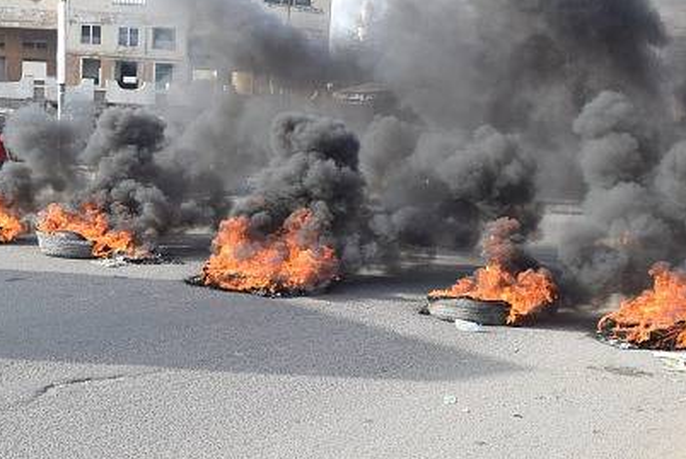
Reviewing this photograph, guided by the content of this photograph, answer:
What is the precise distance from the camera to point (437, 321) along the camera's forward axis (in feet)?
32.8

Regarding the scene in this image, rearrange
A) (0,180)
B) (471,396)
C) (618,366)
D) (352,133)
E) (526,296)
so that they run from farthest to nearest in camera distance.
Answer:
(0,180), (352,133), (526,296), (618,366), (471,396)

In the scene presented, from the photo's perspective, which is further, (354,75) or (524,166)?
(354,75)

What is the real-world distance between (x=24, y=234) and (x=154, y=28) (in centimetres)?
503

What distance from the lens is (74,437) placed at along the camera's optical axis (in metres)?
5.47

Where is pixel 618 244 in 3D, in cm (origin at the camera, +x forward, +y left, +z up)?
(1032, -274, -15)

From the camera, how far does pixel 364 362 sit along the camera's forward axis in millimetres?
7940

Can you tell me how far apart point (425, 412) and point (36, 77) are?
51620mm

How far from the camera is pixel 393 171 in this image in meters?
13.0

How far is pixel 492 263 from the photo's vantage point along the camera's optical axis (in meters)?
10.5

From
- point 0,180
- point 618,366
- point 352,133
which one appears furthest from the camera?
point 0,180

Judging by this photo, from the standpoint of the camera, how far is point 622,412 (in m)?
7.00

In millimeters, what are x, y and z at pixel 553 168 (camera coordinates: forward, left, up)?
(12607, -2570, 751)

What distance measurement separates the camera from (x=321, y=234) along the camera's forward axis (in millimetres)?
11555

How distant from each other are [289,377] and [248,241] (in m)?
4.35

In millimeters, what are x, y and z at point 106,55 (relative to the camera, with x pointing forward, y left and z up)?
(51403, 12187, 8992)

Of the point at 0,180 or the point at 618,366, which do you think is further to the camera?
the point at 0,180

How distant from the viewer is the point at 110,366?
7.16 metres

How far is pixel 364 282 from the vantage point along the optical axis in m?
12.3

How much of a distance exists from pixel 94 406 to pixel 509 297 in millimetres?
5162

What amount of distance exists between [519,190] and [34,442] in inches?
288

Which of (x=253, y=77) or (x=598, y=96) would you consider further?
(x=253, y=77)

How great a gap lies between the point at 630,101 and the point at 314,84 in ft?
16.9
